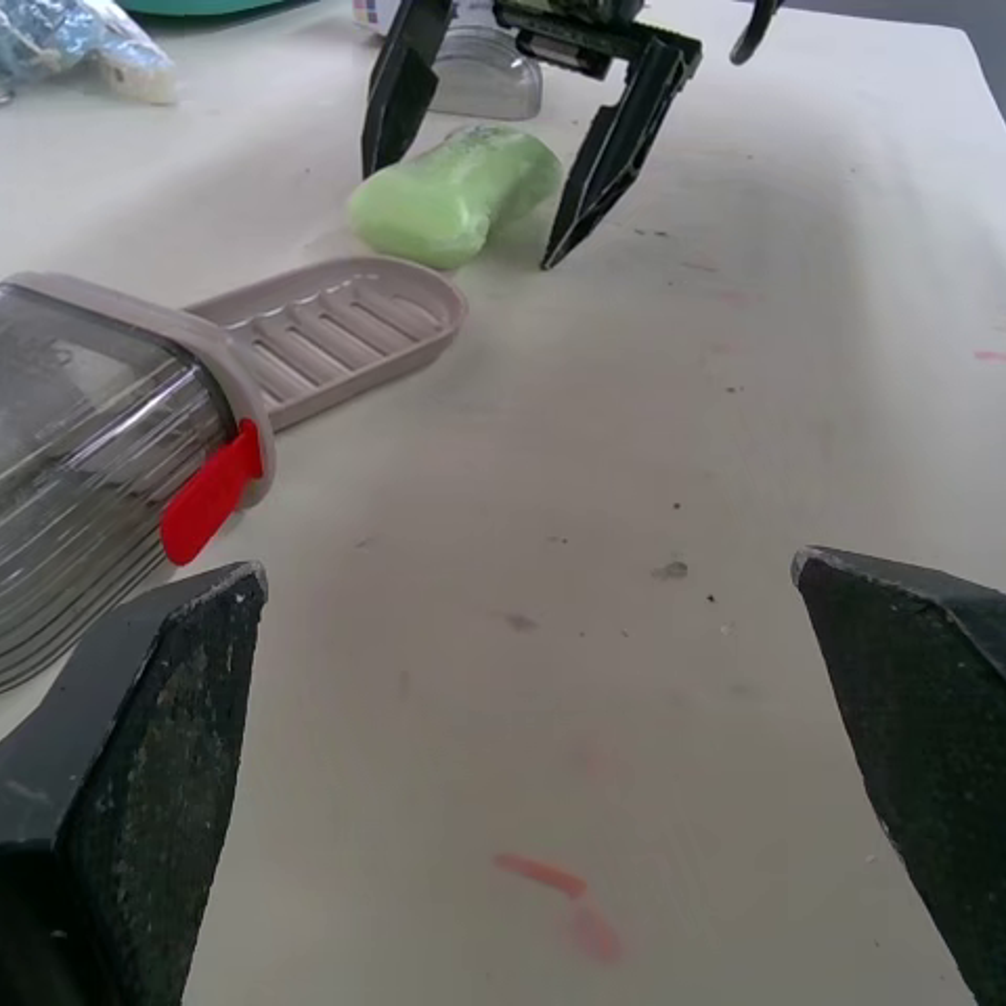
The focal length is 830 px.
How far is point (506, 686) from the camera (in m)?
0.150
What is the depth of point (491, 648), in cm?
15.7
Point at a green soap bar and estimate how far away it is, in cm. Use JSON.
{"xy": [432, 208], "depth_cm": 27.0}
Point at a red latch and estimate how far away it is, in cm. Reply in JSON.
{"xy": [204, 504], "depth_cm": 15.8}
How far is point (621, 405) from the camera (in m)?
0.220
